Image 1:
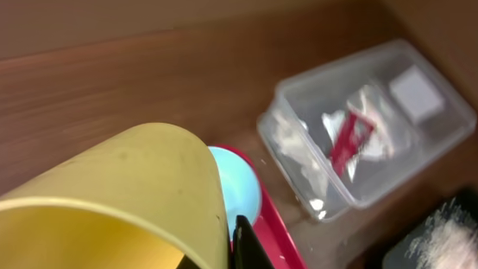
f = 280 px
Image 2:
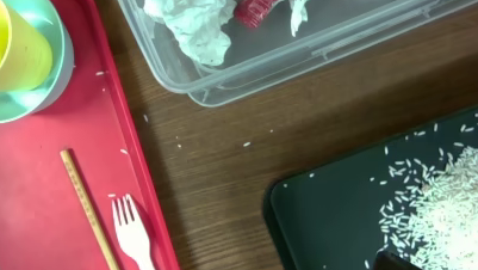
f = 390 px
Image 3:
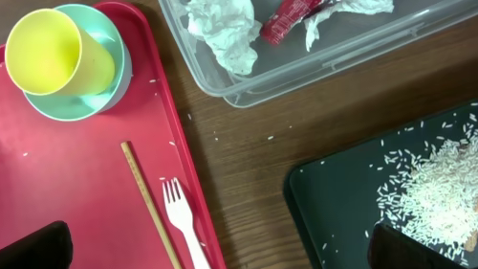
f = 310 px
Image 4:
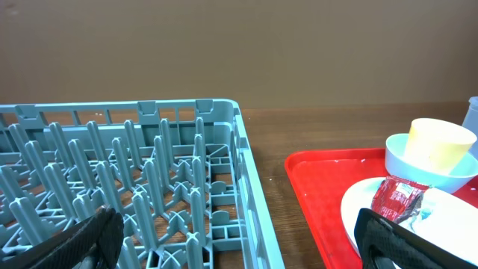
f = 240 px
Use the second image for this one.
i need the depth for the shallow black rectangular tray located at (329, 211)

32.7 cm or so.

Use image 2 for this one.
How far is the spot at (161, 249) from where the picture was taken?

32.3 cm, roughly.

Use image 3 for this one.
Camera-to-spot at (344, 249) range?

The spot at (344, 249) sits about 32.0 cm away.

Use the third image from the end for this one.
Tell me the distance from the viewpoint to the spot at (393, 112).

It's 33.0 cm away.

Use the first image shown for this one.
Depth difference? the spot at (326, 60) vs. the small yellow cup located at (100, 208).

It's 52.3 cm deeper.

